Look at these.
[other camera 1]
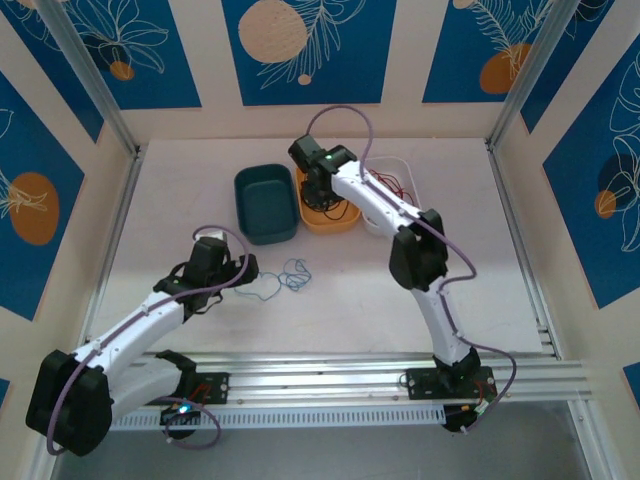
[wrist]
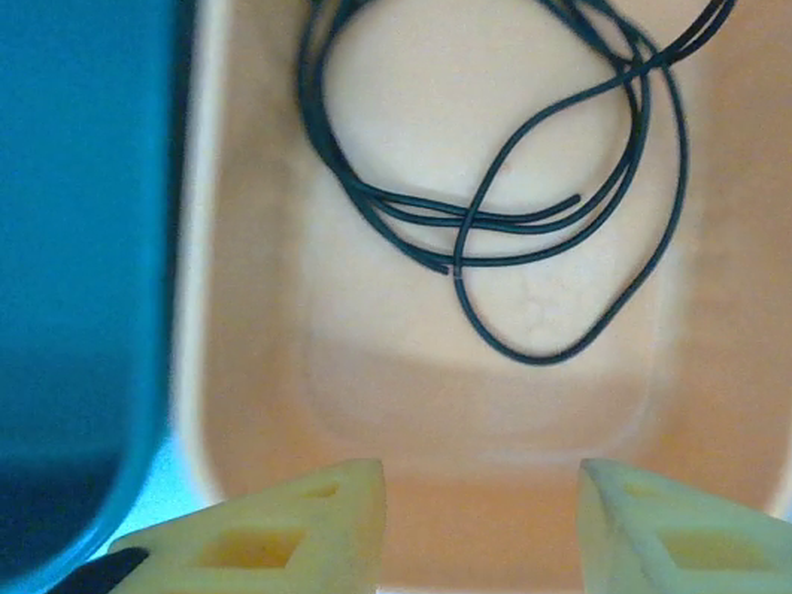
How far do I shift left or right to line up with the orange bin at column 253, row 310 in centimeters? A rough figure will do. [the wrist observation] Left by 7 centimetres.
